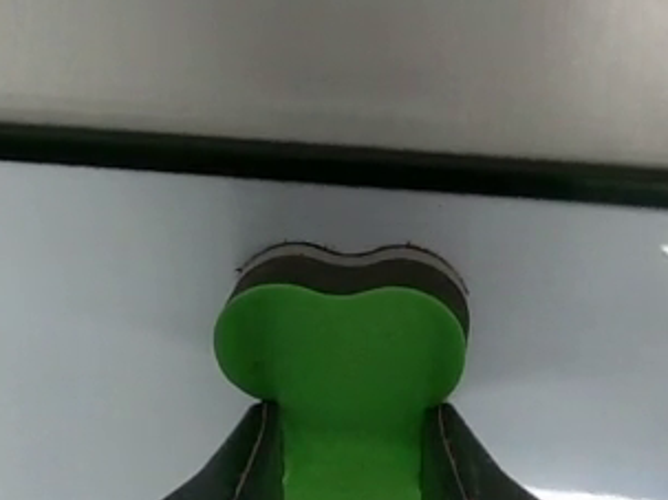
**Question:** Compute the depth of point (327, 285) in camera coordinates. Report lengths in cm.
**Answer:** 13.9cm

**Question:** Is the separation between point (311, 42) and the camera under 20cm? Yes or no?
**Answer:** yes

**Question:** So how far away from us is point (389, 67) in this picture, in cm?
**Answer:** 13.9cm

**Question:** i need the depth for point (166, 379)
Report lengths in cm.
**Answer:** 17.2cm

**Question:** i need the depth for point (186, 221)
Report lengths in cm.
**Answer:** 15.6cm

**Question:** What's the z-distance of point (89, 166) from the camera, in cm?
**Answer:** 15.2cm

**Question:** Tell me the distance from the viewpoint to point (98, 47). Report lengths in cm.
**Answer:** 14.5cm

